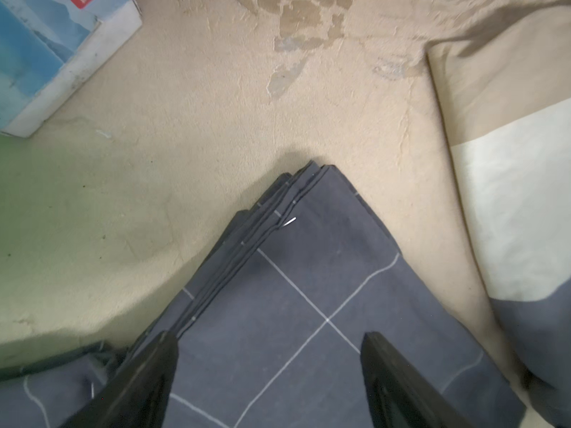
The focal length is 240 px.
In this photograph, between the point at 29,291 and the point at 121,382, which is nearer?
the point at 121,382

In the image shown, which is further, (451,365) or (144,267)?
(451,365)

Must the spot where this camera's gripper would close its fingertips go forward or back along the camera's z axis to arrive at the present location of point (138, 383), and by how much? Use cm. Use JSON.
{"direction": "back", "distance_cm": 3.0}

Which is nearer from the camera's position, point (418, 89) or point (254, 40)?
point (254, 40)

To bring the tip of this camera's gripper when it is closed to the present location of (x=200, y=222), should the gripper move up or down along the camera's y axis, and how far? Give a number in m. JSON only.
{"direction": "up", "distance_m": 0.044}

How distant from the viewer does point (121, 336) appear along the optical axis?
0.484 feet

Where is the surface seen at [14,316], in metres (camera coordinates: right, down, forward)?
(-0.161, 0.057, 0.136)

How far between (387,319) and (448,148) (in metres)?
0.121

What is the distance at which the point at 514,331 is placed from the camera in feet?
0.616

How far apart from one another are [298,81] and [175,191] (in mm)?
102

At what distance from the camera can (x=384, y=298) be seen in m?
0.167

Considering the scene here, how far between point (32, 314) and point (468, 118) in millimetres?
307

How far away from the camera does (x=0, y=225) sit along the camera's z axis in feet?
0.426

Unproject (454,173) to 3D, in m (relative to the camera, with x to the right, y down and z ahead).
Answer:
(0.122, -0.028, 0.179)

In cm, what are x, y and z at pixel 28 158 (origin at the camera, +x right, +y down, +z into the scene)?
(-14.7, -3.0, 12.9)

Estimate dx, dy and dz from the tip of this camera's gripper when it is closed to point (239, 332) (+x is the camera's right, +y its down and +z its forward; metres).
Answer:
(-0.024, 0.021, 0.054)

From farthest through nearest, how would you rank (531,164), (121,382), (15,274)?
(531,164) > (15,274) > (121,382)

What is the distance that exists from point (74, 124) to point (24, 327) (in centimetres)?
11.8

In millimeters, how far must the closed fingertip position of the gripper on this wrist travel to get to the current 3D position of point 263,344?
67

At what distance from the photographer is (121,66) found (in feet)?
0.438

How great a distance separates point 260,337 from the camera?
15.4cm

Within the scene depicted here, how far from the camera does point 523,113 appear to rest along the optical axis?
0.181 m

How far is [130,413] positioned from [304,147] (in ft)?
0.465

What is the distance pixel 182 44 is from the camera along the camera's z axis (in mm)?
139

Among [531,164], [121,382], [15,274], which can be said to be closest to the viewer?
[121,382]

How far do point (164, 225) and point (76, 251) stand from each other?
0.053 m

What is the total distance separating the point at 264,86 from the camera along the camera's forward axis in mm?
149
